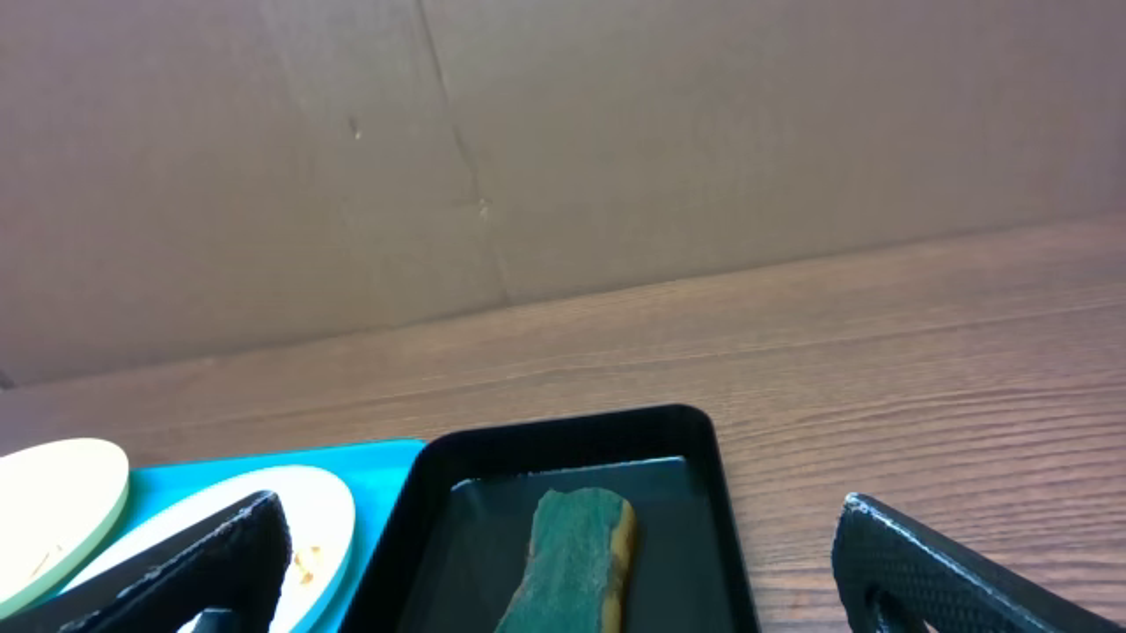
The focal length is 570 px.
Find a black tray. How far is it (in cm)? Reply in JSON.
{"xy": [444, 574], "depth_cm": 32.0}
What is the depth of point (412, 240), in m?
0.627
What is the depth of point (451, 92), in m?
0.550
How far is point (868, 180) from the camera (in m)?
0.554
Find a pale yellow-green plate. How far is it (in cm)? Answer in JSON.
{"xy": [64, 477], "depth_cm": 47.1}
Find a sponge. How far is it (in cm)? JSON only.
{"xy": [569, 595], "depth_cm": 26.1}
